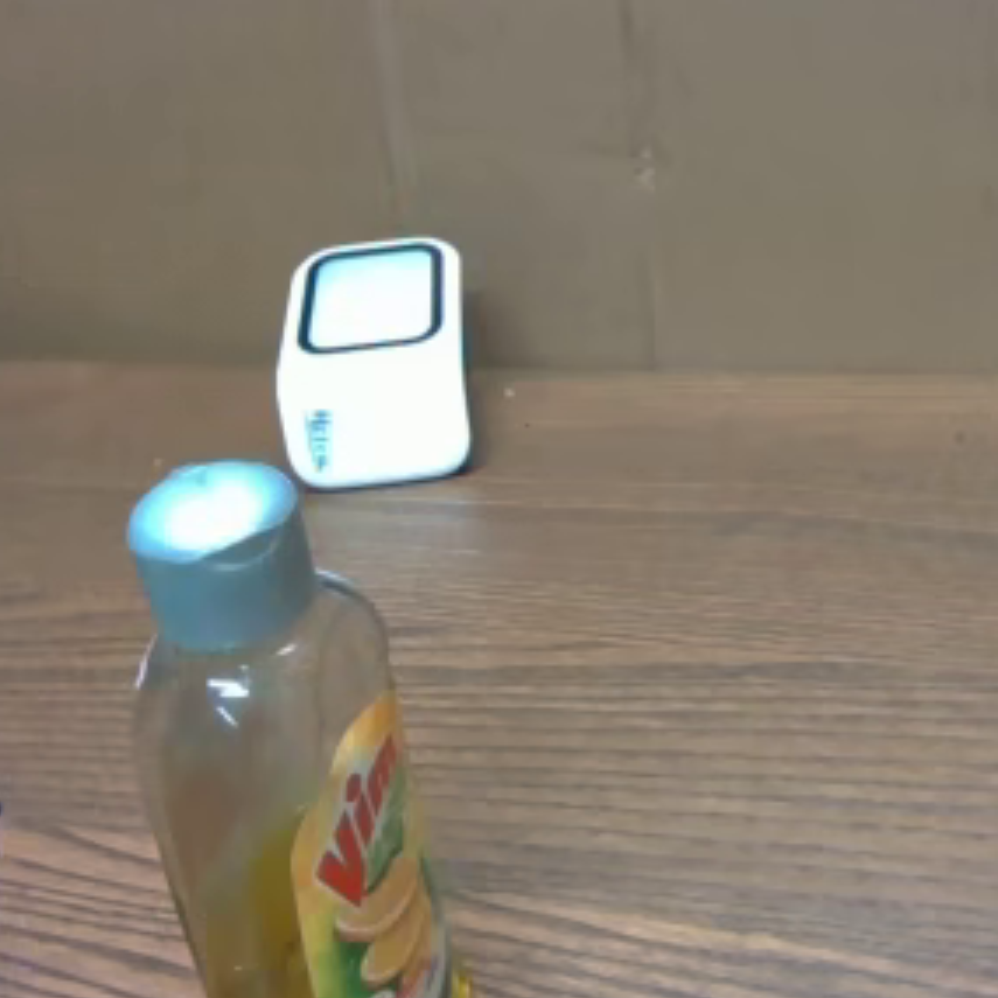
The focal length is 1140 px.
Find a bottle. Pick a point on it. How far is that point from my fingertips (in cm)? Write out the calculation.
Where the fingertips would meet: pixel (586, 835), depth ≈ 9.5 cm
Bottle: pixel (267, 737), depth ≈ 21.2 cm
Ahead = object depth - fingertip depth = 21.2 - 9.5 = 11.7 cm
Right of the fingertips ≈ -6.0 cm
Down from the fingertips ≈ 2.5 cm
Distance = √(ahead² + right² + down²) = √(11.7² + (-6.0)² + 2.5²) = 13.4 cm
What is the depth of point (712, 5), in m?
0.563
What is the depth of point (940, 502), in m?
0.492
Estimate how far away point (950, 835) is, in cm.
32.7
